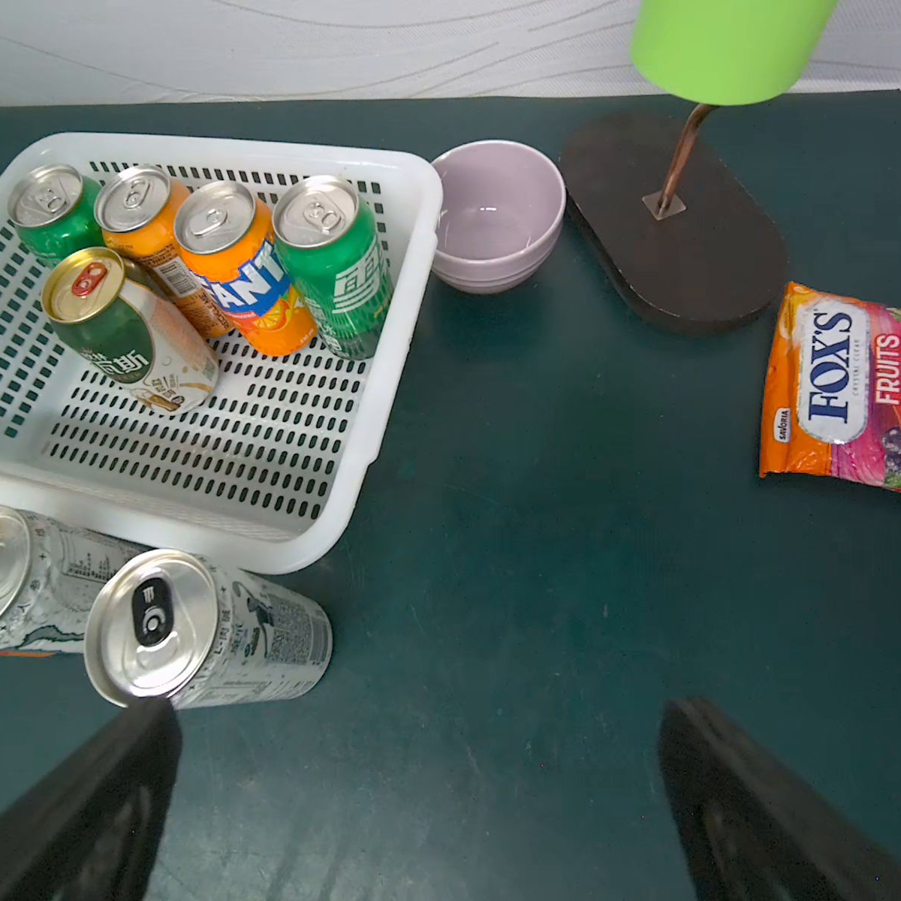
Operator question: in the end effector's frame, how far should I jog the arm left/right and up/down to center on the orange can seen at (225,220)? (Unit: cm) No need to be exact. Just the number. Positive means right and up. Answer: (-12, 6)
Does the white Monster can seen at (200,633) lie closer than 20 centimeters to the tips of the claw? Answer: Yes.
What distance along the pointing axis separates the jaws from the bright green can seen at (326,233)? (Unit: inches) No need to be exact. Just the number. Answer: 10
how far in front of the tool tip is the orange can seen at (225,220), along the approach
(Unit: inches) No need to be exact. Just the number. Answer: 11
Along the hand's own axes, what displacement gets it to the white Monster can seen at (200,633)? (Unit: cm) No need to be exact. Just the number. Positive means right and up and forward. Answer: (-8, -6, 8)
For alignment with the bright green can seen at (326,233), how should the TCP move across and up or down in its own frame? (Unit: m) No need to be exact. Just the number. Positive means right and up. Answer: (-0.05, 0.06)
